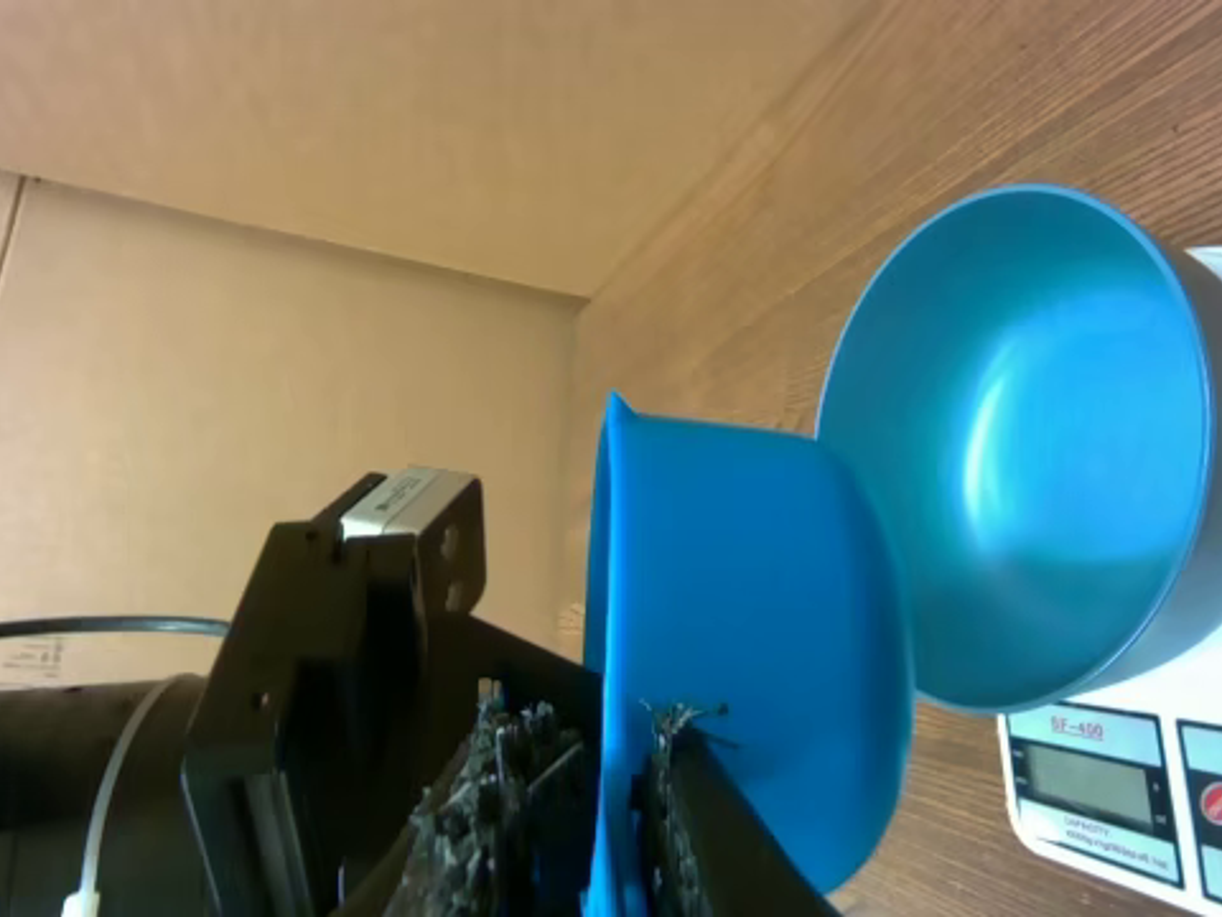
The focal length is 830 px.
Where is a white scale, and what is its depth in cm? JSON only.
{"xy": [1218, 780], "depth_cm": 25.8}
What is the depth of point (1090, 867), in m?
0.300
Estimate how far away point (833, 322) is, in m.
0.520
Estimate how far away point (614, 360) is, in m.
0.899
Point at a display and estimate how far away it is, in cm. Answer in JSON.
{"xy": [1101, 785], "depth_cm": 29.6}
